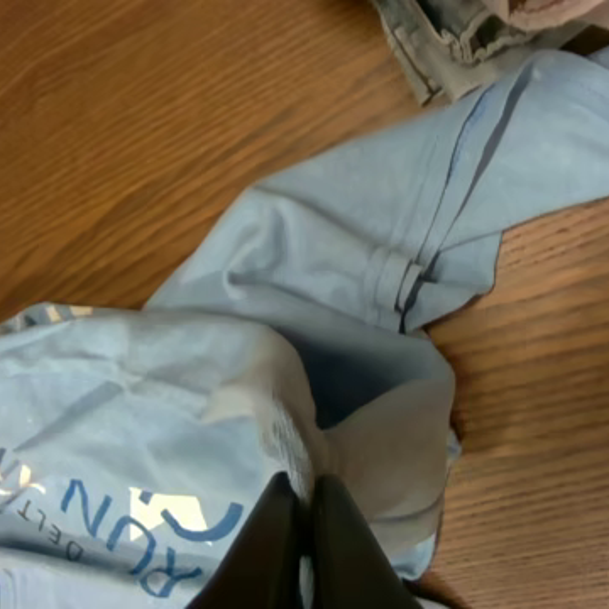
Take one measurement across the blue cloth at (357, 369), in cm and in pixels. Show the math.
Physical size ≈ 20.3 cm
Endpoints: (305, 163), (409, 575)
Apparent size = √((409 − 305)² + (575 − 163)²) = 425 px
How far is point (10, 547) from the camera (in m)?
0.362
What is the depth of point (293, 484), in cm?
8.6
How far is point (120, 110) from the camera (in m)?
0.312
